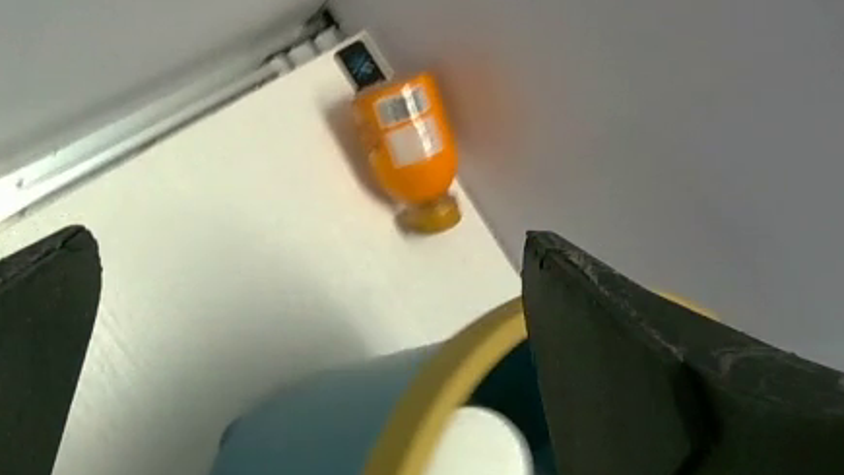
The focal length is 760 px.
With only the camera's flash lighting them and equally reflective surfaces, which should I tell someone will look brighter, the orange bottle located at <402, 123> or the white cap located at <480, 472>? the white cap
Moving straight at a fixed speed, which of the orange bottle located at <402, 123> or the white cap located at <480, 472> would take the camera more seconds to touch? the orange bottle
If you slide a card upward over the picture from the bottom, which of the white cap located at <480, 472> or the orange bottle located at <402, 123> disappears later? the orange bottle
